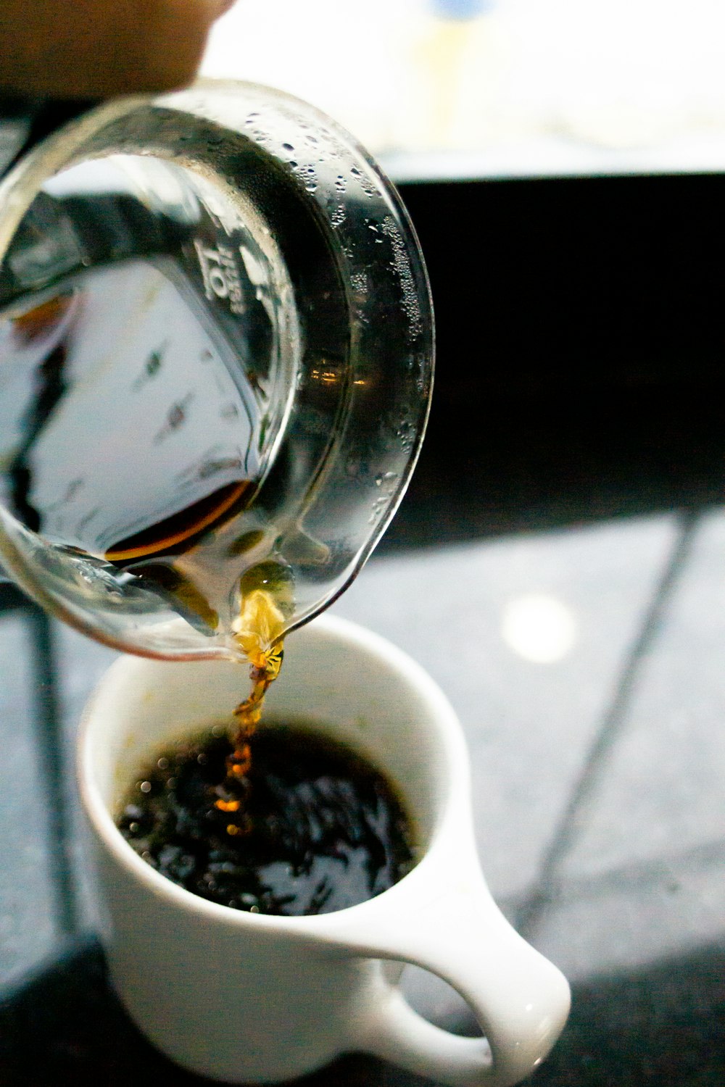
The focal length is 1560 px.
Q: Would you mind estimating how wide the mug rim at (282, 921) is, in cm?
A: 8.0 cm
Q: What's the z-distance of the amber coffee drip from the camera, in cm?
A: 35.8 cm
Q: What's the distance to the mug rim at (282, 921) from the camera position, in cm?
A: 31.2 cm
